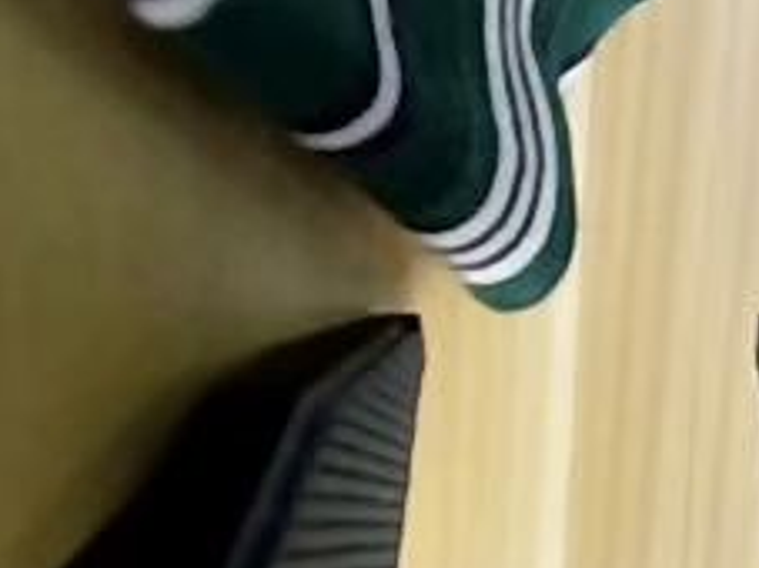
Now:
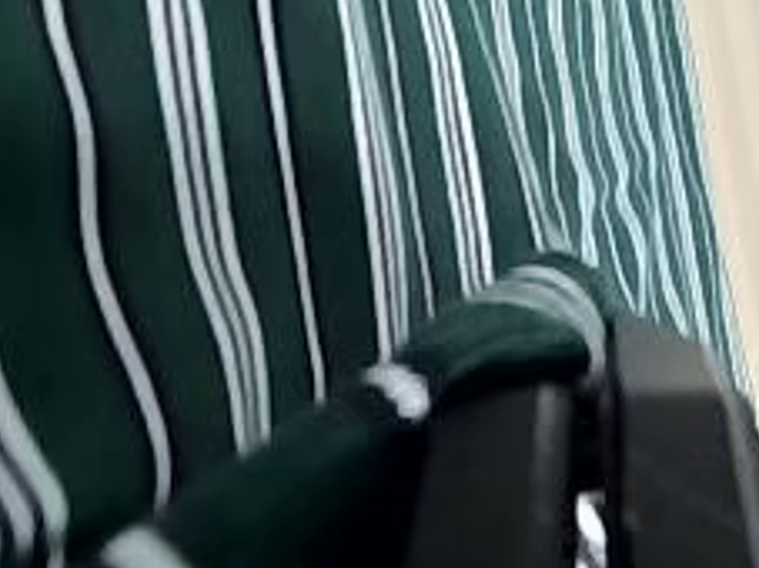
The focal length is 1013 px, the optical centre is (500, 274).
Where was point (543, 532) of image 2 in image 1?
on the gripper
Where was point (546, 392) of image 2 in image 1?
on the gripper
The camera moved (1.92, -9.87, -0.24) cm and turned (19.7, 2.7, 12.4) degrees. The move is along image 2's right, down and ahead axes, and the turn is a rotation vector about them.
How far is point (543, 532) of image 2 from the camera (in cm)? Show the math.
Same point in image 1: it moves with the camera, so can't triangulate
Depth ≈ 6.5 cm
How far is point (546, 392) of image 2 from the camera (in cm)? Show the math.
Same point in image 1: it moves with the camera, so can't triangulate
Depth ≈ 7.6 cm
